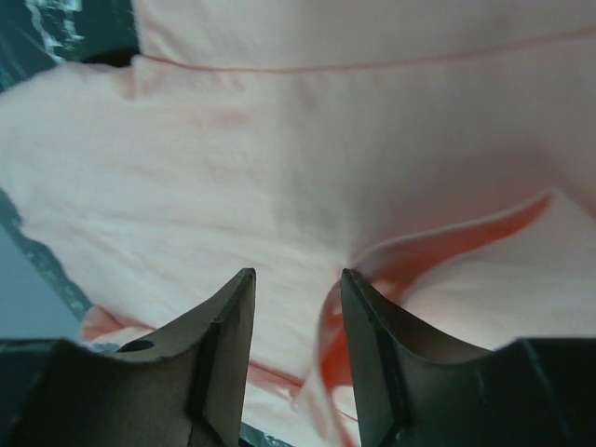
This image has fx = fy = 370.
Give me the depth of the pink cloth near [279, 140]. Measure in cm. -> 13.4 cm
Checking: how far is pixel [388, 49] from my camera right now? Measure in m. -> 0.096 m
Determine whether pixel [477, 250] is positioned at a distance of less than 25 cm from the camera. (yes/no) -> Yes
